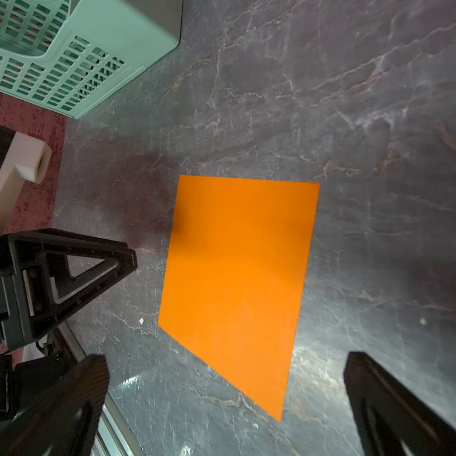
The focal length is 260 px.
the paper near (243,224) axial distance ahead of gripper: 11.5 cm
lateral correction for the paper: right
